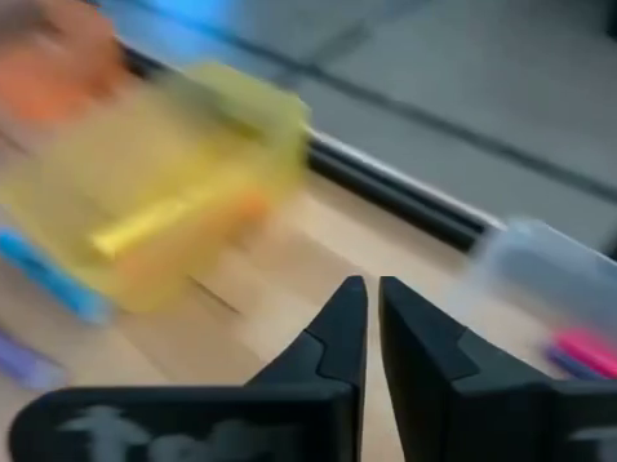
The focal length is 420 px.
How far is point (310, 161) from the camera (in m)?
0.35
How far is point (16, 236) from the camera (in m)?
0.30
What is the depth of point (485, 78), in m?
1.90
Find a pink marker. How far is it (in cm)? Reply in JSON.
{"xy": [578, 343], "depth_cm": 23.6}
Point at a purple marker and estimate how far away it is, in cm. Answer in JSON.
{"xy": [30, 369], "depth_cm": 23.8}
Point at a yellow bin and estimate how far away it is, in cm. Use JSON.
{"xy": [174, 167], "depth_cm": 36.5}
